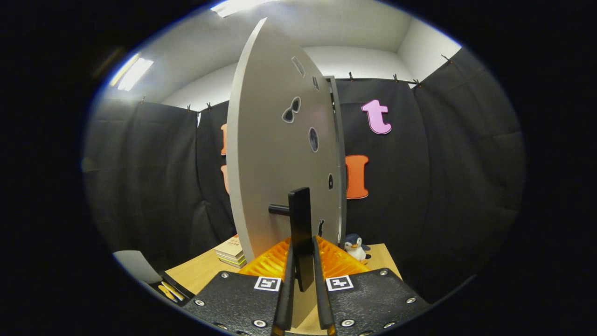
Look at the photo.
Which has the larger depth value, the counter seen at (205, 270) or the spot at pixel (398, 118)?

spot at pixel (398, 118)

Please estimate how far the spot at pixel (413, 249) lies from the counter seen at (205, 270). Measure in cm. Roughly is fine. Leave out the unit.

134

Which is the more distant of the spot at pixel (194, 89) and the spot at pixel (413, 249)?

spot at pixel (194, 89)

